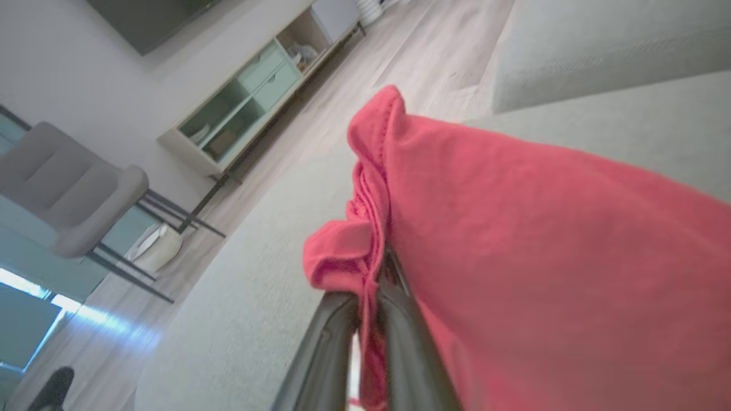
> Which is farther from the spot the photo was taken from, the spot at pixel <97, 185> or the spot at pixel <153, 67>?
It's the spot at pixel <153, 67>.
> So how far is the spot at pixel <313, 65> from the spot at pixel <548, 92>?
Estimated: 8 ft.
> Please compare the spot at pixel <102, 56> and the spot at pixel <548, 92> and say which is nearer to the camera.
That's the spot at pixel <548, 92>.
